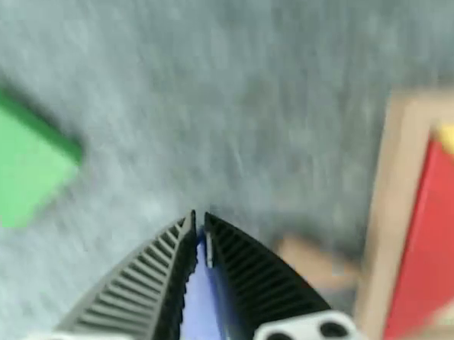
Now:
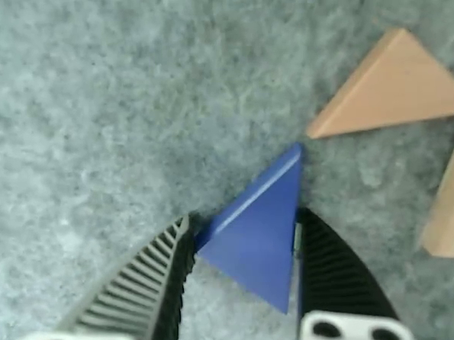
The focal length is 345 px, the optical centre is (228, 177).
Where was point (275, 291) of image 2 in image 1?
out of view
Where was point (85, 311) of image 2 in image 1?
on the gripper
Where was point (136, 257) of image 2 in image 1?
on the gripper
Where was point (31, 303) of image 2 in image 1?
out of view
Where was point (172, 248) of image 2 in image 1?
on the gripper
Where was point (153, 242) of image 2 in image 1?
on the gripper
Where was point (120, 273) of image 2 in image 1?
on the gripper
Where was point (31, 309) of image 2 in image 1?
out of view
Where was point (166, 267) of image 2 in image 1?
on the gripper
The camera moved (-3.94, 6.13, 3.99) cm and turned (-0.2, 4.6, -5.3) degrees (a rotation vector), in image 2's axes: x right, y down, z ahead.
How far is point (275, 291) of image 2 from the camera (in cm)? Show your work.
Same point in image 1: out of view, so can't triangulate
Estimated depth ≈ 12.5 cm
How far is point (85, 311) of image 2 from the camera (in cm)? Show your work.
Same point in image 1: it moves with the camera, so can't triangulate
Estimated depth ≈ 8.3 cm
